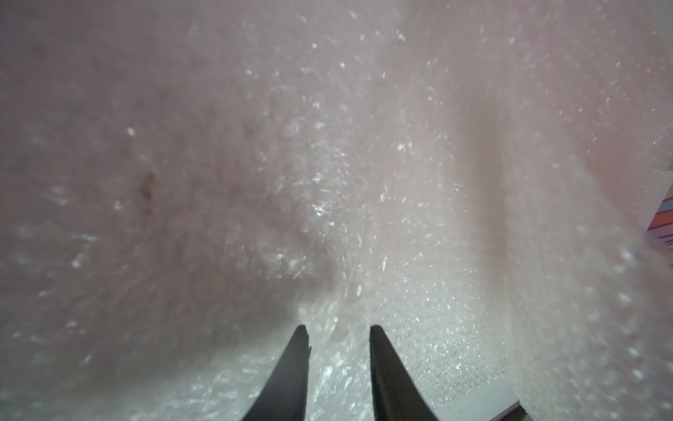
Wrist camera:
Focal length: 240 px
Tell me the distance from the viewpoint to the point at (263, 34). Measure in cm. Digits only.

6.5

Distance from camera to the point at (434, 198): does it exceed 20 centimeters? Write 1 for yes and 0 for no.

0

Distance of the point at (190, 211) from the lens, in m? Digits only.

0.068

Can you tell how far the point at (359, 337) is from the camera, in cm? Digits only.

11.8

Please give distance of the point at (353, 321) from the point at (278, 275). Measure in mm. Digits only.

48

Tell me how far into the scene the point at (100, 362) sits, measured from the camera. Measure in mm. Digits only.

68

